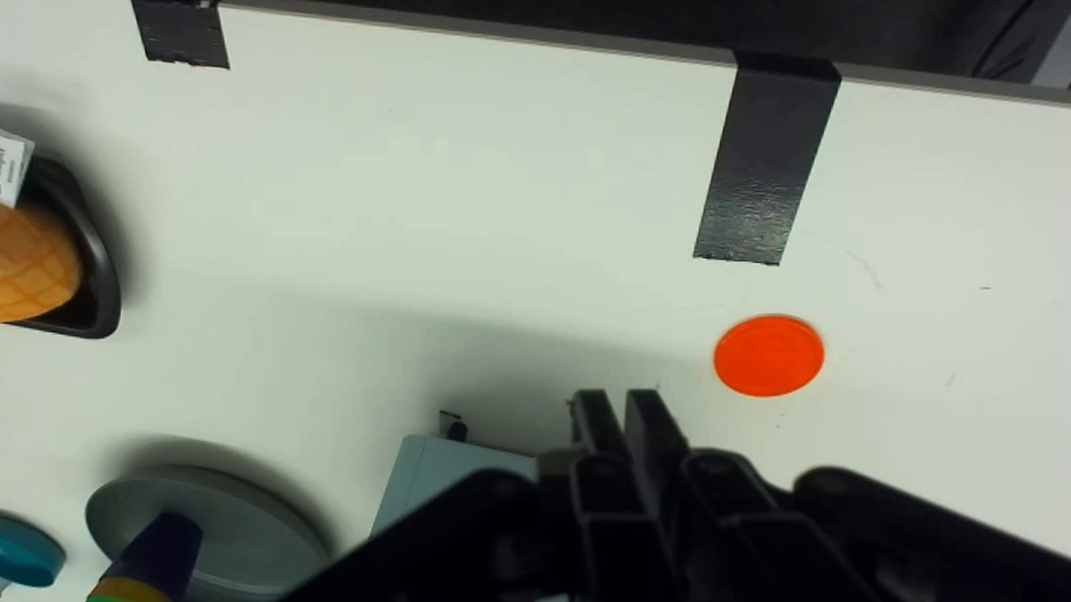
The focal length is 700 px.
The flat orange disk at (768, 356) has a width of 68 mm.
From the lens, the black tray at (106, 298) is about 491 mm away.
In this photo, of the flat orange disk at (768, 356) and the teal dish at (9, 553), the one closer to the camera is the flat orange disk.
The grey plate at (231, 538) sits 716 mm from the camera.
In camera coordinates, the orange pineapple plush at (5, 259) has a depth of 431 mm.
